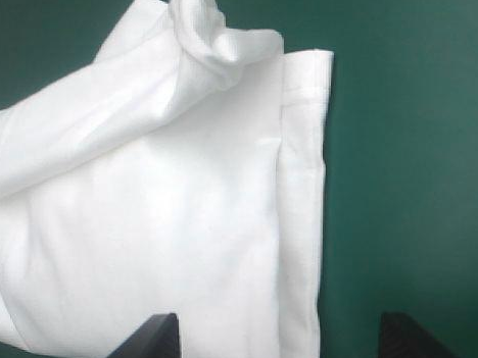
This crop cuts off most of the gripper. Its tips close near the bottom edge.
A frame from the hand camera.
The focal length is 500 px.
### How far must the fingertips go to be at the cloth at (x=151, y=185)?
Around 11.9cm.

